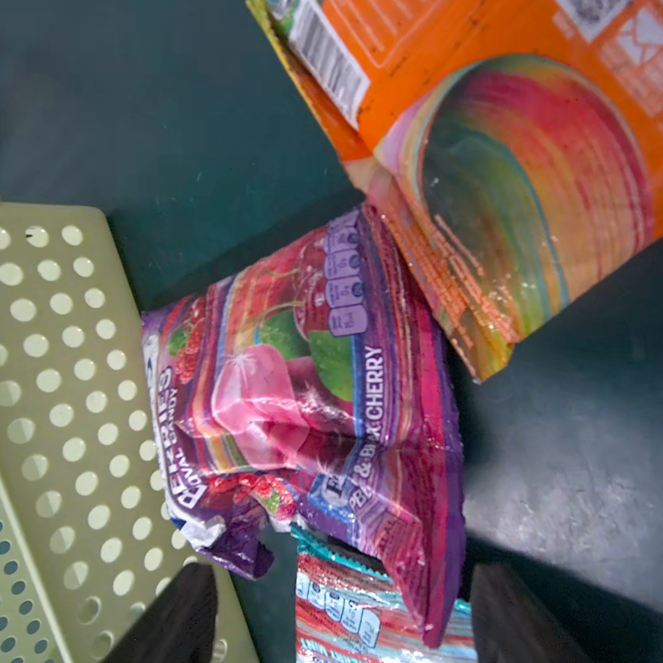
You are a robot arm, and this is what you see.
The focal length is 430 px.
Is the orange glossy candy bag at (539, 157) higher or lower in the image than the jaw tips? In the image, the orange glossy candy bag at (539, 157) appears higher than the jaw tips.
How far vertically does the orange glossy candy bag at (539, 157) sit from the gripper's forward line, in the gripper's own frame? For the arm to point straight at the orange glossy candy bag at (539, 157), its up/down shift in the gripper's own frame is 79 mm up.
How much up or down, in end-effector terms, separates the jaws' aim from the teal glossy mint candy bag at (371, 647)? Measured in the wrist cam image, the teal glossy mint candy bag at (371, 647)'s vertical distance from the end effector's aim line is 82 mm down.
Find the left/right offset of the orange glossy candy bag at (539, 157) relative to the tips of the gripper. Measured sideways from the fingers, the position of the orange glossy candy bag at (539, 157) is 48 mm to the right.
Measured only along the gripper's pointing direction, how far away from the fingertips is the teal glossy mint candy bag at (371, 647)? The remaining forward travel before the fingers are even with the teal glossy mint candy bag at (371, 647) is 36 mm.
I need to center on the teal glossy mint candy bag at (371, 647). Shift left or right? To reach the teal glossy mint candy bag at (371, 647), the hand has to go right.
